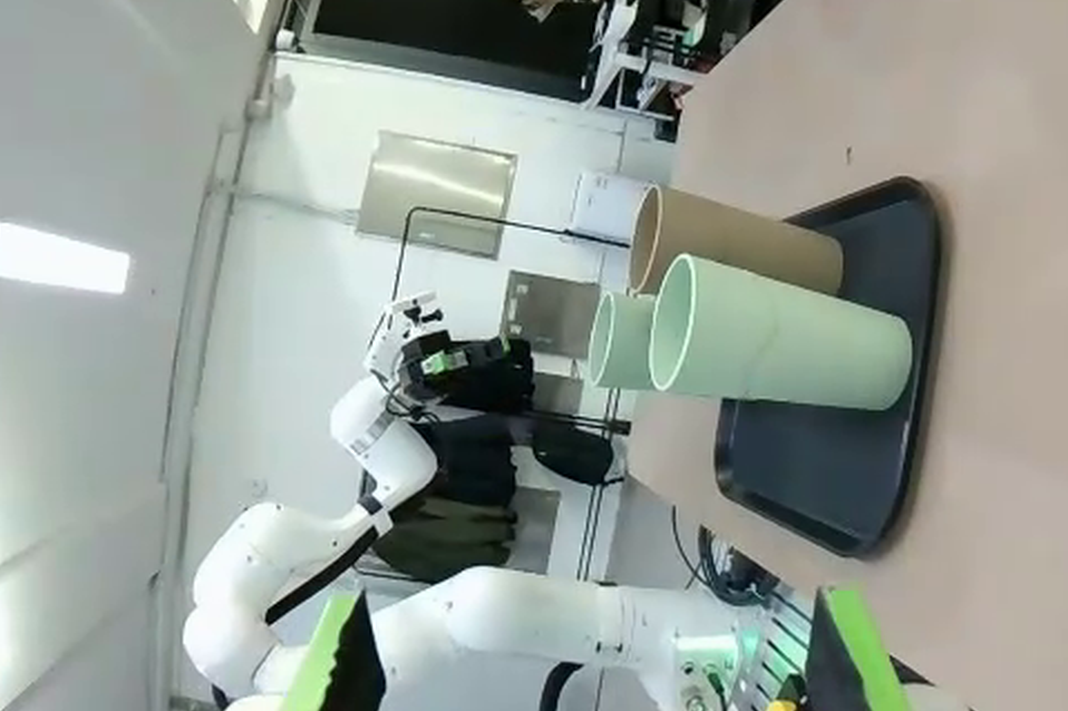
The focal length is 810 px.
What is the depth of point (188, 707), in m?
4.311
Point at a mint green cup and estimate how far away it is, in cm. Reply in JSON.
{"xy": [739, 335], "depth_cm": 46.6}
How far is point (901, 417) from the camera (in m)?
0.498
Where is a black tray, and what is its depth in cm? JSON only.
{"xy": [828, 471], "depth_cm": 59.2}
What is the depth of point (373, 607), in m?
4.194
